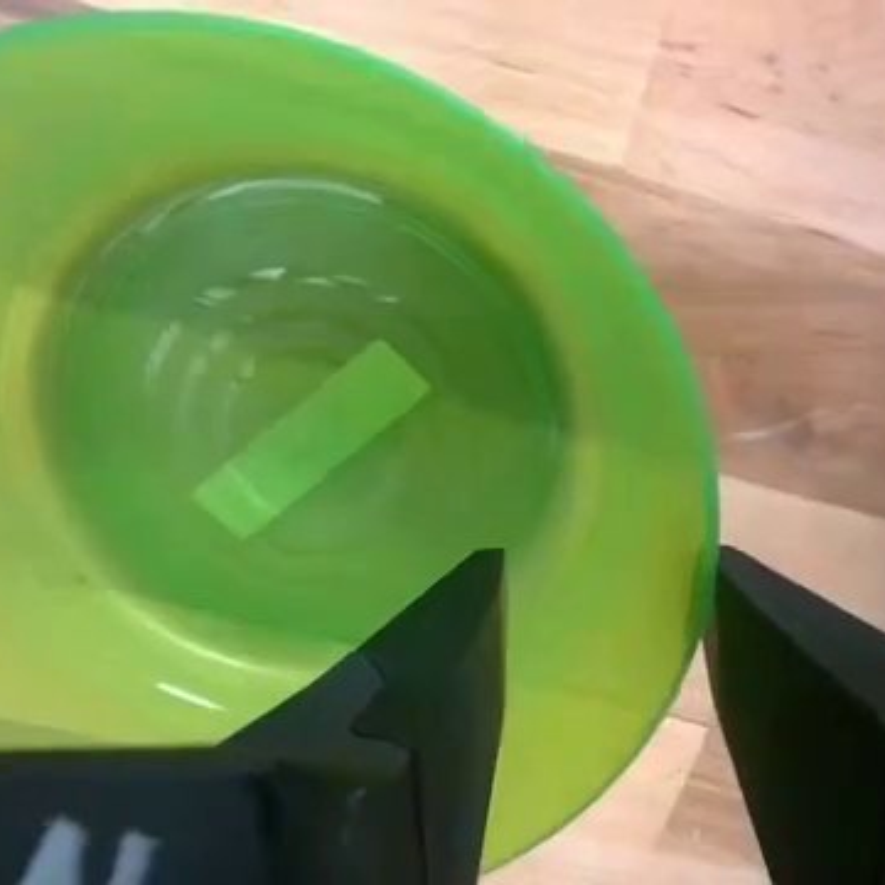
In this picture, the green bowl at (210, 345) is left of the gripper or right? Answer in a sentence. To center on the green bowl at (210, 345), the arm must translate left.
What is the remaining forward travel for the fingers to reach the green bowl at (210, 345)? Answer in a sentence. Along the gripper's pointing direction, the green bowl at (210, 345) lies ahead of the fingertips by 2.8 cm.
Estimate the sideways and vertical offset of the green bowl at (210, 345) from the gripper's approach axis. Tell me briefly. It's 6.2 cm to the left and 2.6 cm up.
